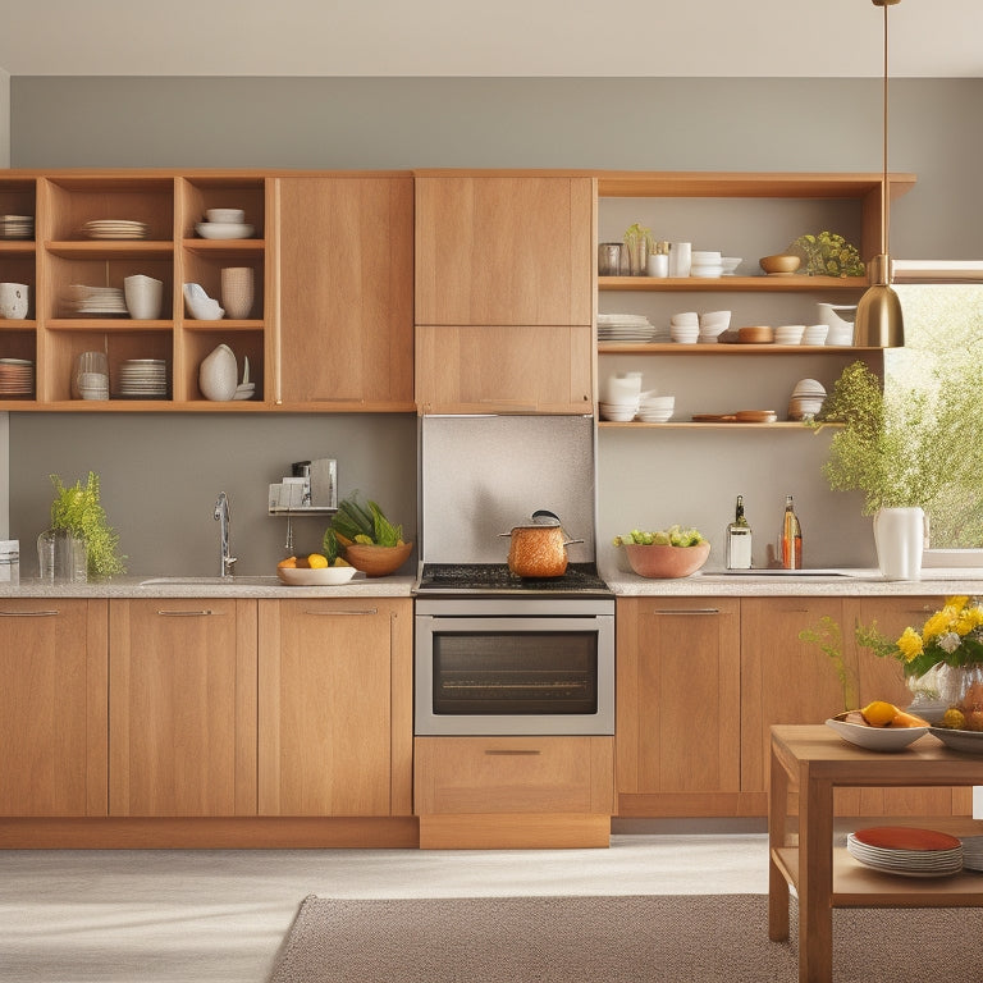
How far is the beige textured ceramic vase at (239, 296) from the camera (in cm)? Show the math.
Edges: (237, 267), (237, 319)
Actual size ≈ 20.0 cm
Size in the image = 319 - 267 = 52 px
Focal length ≈ 1130 px
Distance from the camera = focal length · actual size / size in the image = 1130 · 20.0 / 52 = 434.6 cm
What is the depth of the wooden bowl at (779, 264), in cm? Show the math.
Edges: (759, 266), (800, 262)
Actual size ≈ 15.9 cm
Size in the image = √((800 - 759)² + (266 - 262)²) = 41 px
Distance from the camera = focal length · actual size / size in the image = 1130 · 15.9 / 41 = 438.2 cm
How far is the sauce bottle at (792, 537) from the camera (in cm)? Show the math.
Edges: (791, 496), (791, 570)
Actual size ≈ 29.1 cm
Size in the image = 570 - 496 = 74 px
Distance from the camera = focal length · actual size / size in the image = 1130 · 29.1 / 74 = 444.4 cm
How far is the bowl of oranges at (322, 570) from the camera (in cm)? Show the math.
Edges: (277, 570), (356, 570)
Actual size ≈ 27.7 cm
Size in the image = 356 - 277 = 79 px
Distance from the camera = focal length · actual size / size in the image = 1130 · 27.7 / 79 = 396.2 cm
